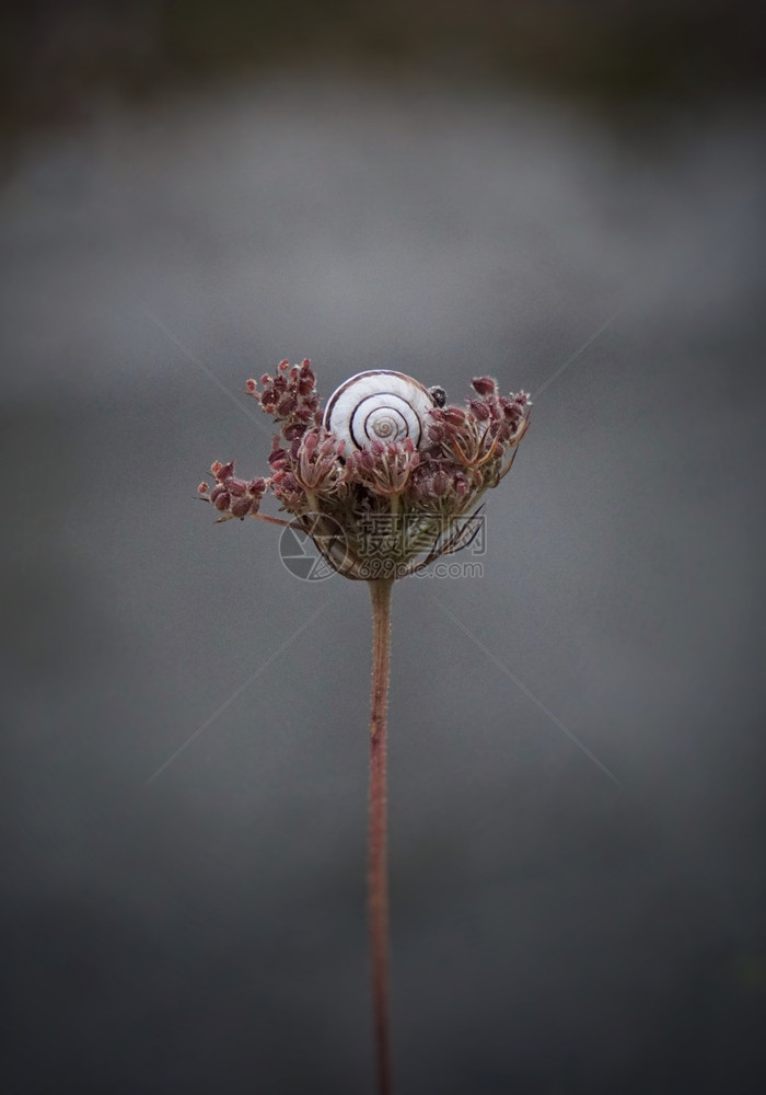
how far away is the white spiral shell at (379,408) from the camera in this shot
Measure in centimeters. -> Approximately 14.1 cm
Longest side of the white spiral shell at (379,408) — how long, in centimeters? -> Approximately 1.4 cm
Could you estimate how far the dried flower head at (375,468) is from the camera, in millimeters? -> Approximately 137 mm
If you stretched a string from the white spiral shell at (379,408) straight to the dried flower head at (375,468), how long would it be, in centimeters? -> Approximately 0.8 cm
